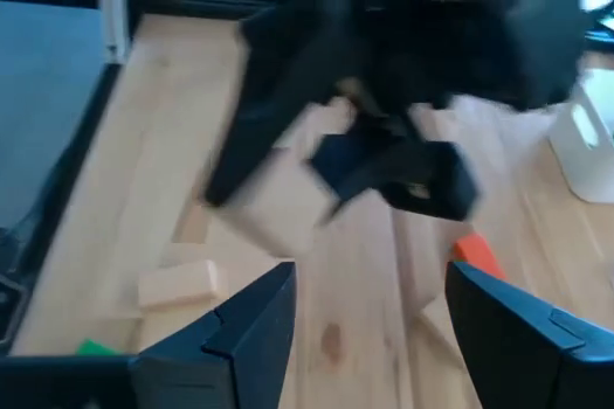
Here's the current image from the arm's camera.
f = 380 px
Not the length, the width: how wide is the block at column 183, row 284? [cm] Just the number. 3.1
